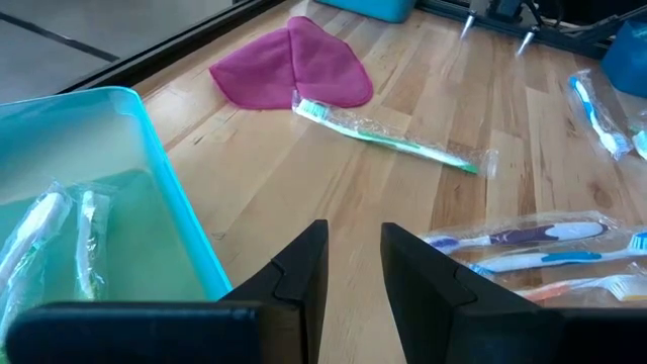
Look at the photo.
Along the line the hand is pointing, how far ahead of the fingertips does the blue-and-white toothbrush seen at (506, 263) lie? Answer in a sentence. Depth-wise, along the approach, the blue-and-white toothbrush seen at (506, 263) lies in front of the fingers by 10.8 cm.
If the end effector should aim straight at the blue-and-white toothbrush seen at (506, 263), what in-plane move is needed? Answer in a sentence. The alignment correction needed for the blue-and-white toothbrush seen at (506, 263) in the gripper's frame is 12.2 cm right and 8.0 cm down.
